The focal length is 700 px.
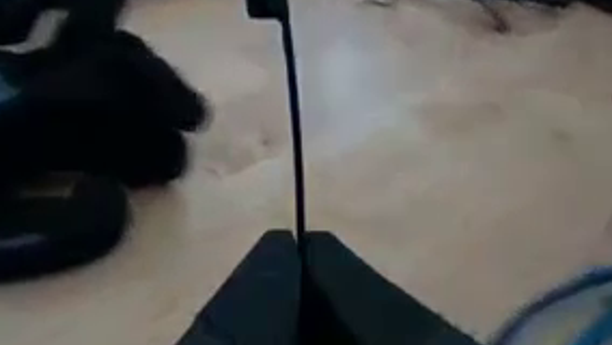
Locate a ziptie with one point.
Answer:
[294, 117]

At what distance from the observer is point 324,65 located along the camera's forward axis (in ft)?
1.337

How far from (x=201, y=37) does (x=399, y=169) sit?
14.6 centimetres

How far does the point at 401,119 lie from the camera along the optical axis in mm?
374

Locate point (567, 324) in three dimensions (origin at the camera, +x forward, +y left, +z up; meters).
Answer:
(0.273, -0.097, -0.056)

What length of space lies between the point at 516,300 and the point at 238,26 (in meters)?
0.236

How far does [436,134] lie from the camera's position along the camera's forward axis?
1.210 feet

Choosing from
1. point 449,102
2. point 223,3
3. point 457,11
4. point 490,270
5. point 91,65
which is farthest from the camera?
point 457,11

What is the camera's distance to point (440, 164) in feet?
1.134

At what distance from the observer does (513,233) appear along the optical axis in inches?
12.34

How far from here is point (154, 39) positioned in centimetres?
38.6

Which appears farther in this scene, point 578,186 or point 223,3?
point 223,3

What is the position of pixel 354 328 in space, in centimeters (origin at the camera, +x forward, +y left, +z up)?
(7.5, -0.5, -1.6)

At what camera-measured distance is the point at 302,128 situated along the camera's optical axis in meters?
0.345

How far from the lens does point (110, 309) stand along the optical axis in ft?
0.743

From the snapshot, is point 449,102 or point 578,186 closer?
point 578,186

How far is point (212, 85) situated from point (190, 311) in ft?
0.512

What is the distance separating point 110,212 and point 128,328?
0.142ft
